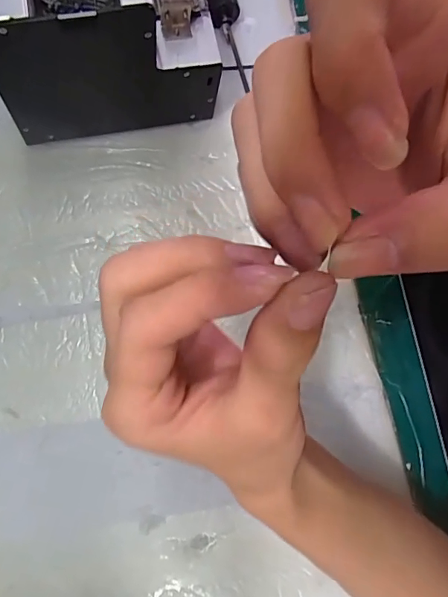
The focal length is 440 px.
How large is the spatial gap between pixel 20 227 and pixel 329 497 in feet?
1.065

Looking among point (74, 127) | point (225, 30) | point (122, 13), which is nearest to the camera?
point (122, 13)

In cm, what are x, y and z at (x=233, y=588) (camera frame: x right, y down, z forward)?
(0.4, 21.6, 34.5)

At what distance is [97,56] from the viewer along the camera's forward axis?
0.306 metres

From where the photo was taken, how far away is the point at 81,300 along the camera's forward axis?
1.221 feet

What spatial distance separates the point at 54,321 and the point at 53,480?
127 millimetres

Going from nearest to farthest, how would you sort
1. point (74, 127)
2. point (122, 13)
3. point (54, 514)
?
point (122, 13), point (54, 514), point (74, 127)

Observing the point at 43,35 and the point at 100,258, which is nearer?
the point at 43,35

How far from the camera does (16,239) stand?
37.3 cm

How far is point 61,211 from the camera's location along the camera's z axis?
385mm

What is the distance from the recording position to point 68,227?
384mm

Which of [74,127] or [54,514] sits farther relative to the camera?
[74,127]

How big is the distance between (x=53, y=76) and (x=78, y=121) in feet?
0.189

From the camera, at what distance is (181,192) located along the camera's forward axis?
1.320 feet

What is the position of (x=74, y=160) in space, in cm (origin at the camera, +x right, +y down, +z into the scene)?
(-14.4, -13.3, 39.4)

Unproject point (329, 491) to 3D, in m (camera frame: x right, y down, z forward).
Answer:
(0.047, 0.089, 0.216)

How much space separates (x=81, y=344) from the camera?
0.365 meters

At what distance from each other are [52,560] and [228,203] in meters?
0.325

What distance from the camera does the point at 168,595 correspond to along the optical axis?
338 millimetres

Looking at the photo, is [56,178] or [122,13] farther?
[56,178]

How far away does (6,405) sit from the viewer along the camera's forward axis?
34.8 cm

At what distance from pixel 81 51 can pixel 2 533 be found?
0.366 metres

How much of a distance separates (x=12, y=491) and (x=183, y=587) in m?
0.150
